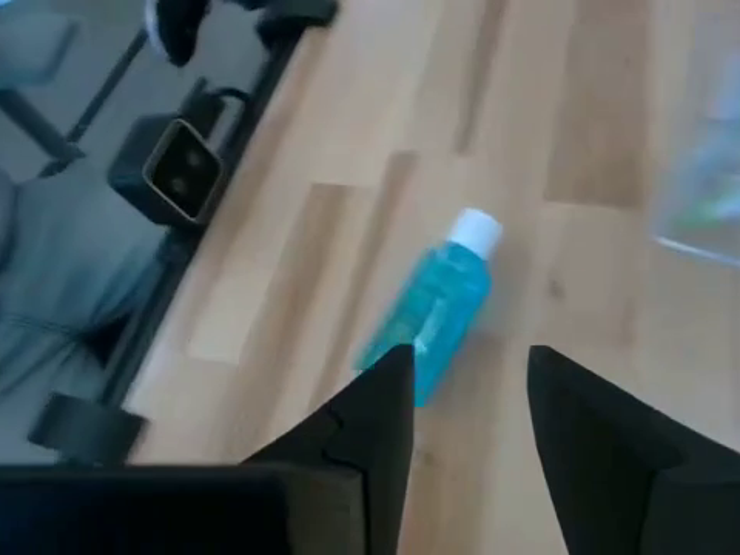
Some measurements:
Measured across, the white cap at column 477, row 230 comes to 0.021 meters.
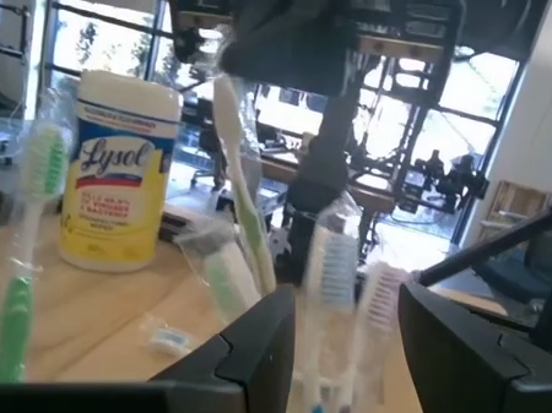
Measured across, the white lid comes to 0.034 meters.
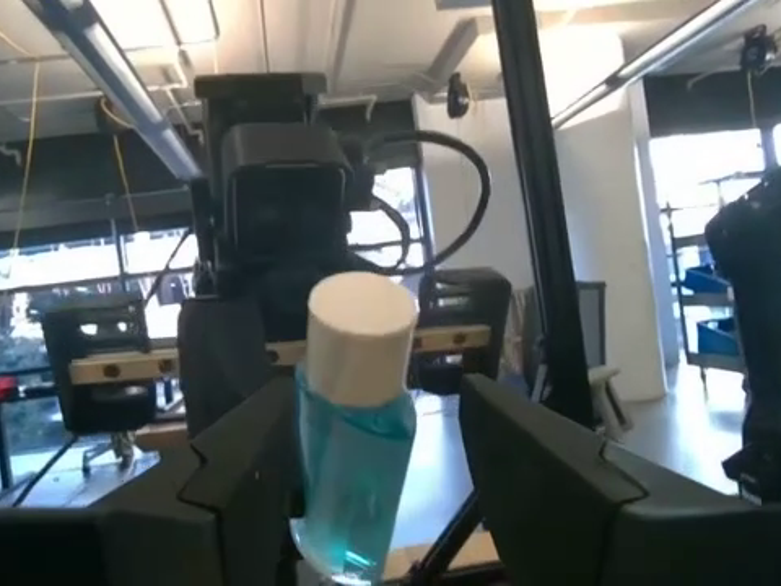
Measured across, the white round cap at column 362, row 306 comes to 0.021 meters.
